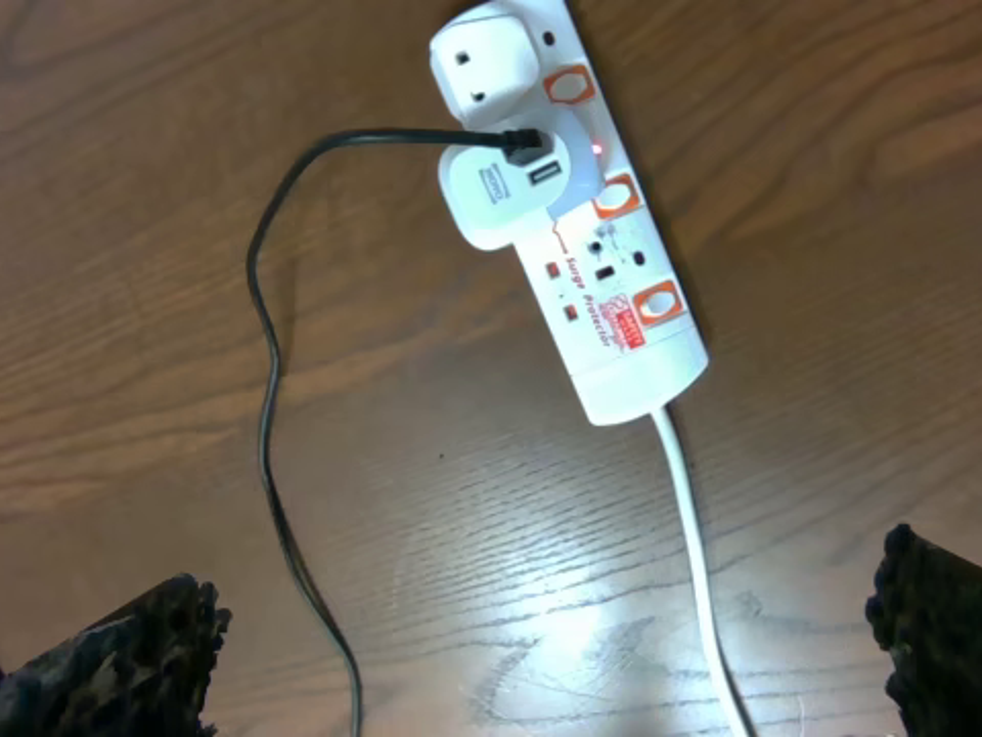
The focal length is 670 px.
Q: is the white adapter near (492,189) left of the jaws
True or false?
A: True
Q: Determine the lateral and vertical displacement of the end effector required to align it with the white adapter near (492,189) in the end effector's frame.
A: 12mm left; 22mm up
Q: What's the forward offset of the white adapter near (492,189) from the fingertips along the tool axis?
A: 216mm
